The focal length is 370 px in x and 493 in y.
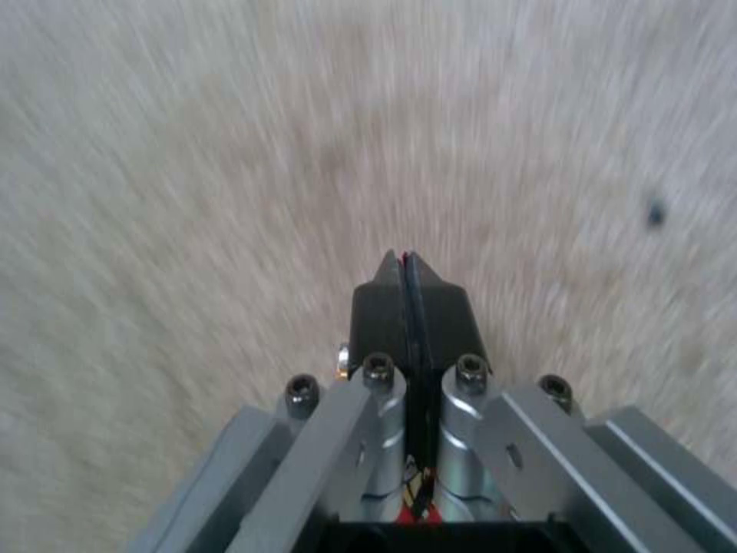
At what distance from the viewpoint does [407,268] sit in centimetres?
13.9

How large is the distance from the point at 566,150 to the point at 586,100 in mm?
23

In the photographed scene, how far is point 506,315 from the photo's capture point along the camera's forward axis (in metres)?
0.179

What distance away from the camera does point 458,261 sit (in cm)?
18.2

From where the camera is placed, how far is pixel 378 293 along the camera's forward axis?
0.121 metres

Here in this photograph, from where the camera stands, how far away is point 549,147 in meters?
0.187

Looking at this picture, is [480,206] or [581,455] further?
[480,206]

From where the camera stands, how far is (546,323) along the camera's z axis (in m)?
0.176

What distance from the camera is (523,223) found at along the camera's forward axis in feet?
0.601

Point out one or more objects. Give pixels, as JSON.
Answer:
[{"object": "carpet", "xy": [192, 153]}]

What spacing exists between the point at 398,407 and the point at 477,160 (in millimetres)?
126

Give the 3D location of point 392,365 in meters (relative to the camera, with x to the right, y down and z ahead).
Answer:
(0.005, 0.017, 0.094)

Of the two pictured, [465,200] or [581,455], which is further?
[465,200]

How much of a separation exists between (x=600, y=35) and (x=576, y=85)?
24mm

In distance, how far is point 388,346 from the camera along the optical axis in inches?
4.07

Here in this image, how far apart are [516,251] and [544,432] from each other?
12.1 centimetres

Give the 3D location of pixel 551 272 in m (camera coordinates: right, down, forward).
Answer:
(0.085, -0.001, 0.179)

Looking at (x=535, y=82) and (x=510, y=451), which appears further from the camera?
(x=535, y=82)
